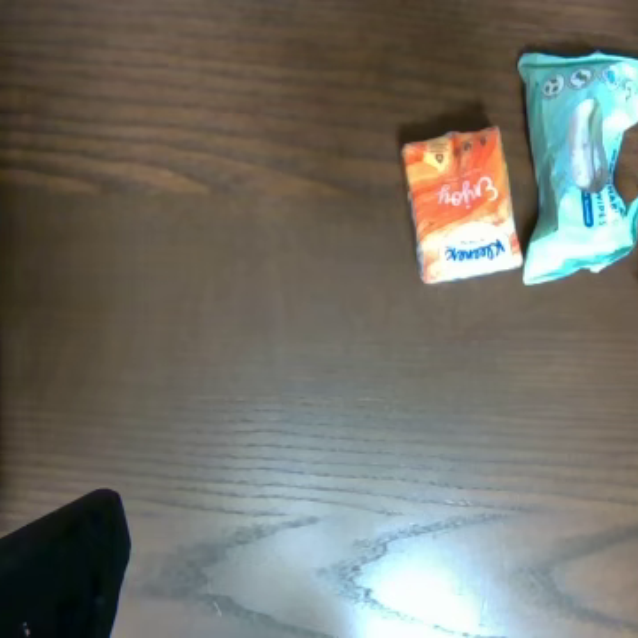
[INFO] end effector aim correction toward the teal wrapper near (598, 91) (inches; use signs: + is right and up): 4, 2
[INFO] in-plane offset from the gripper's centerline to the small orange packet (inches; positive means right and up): 1, 1
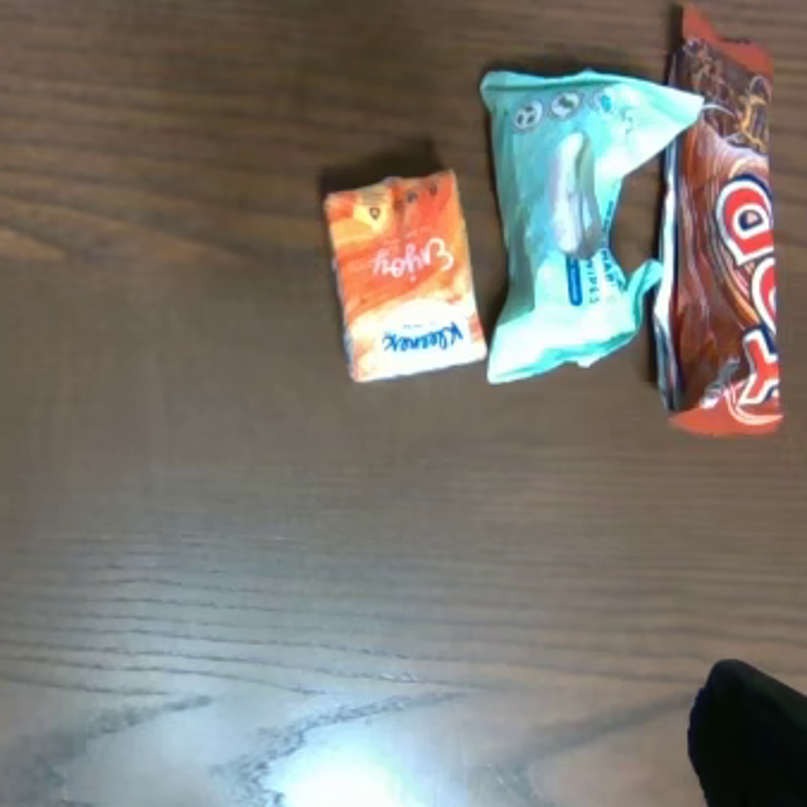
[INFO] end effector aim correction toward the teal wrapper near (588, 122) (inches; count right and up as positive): 4, 2
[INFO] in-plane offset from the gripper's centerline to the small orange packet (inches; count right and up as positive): 1, 1
